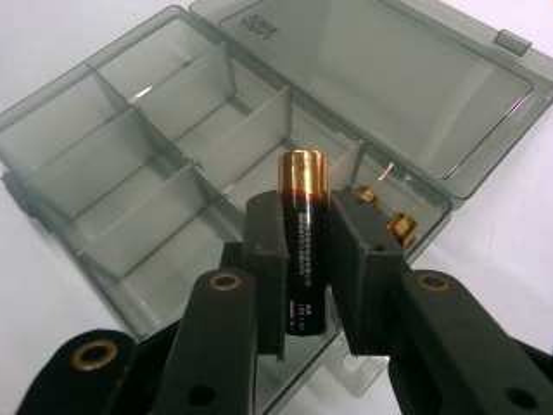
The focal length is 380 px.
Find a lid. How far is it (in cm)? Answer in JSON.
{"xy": [438, 82], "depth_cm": 23.6}
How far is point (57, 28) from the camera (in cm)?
28.4
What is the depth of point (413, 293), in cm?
6.8
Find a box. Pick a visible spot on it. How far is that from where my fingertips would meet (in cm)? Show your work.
Where the fingertips would meet: at (298, 229), depth ≈ 11.2 cm
Box: at (381, 82), depth ≈ 23.9 cm
Ahead = object depth − fingertip depth = 23.9 − 11.2 = 12.7 cm
Right of the fingertips ≈ 6.3 cm
Down from the fingertips ≈ -8.6 cm
Distance = √(ahead² + right² + down²) = √(12.7² + 6.3² + (-8.6)²) = 16.6 cm
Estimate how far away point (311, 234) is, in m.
0.095
